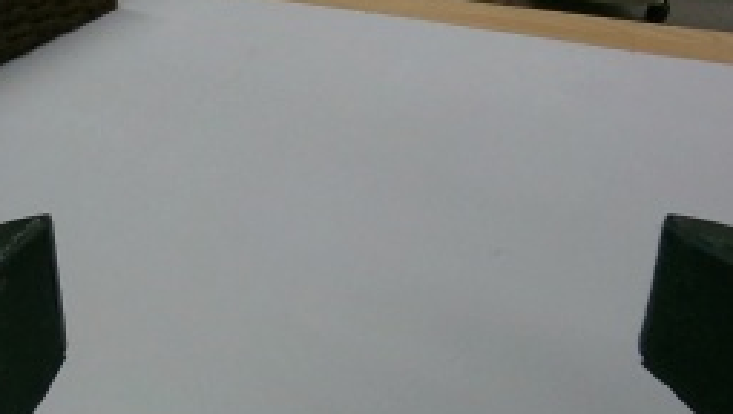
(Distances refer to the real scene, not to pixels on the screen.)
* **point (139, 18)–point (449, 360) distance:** 0.44m
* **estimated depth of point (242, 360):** 0.25m
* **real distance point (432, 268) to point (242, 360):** 0.09m
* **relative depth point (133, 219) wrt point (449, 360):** 0.07m
